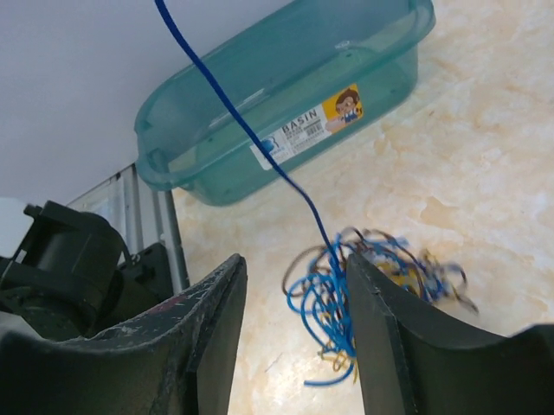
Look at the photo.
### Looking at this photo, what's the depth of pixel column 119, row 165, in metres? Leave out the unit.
0.614

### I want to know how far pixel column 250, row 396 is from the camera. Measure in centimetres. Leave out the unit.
29.5

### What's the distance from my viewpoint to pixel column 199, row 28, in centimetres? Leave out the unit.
52.4

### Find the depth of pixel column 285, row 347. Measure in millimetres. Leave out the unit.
307

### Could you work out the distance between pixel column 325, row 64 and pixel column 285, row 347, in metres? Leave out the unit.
0.410

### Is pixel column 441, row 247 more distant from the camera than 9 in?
yes

